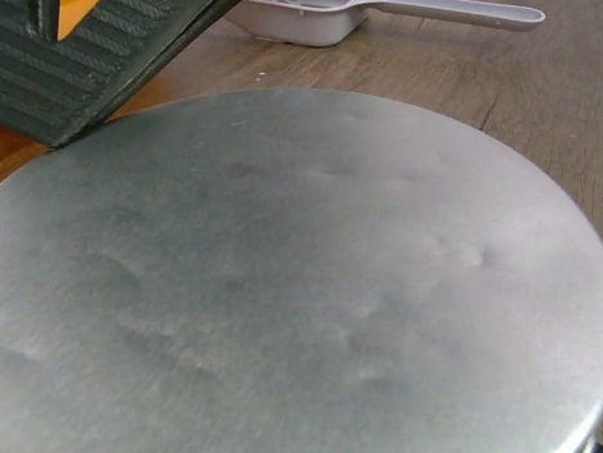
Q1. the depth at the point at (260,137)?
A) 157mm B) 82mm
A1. B)

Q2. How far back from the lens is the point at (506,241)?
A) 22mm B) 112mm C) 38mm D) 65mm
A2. D)

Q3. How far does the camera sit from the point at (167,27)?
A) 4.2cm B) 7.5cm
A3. B)

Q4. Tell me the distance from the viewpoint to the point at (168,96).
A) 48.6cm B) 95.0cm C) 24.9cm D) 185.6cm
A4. C)

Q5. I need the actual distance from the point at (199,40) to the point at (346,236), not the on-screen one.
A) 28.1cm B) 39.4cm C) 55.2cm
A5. A)

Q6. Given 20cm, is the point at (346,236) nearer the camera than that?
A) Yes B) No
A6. A)

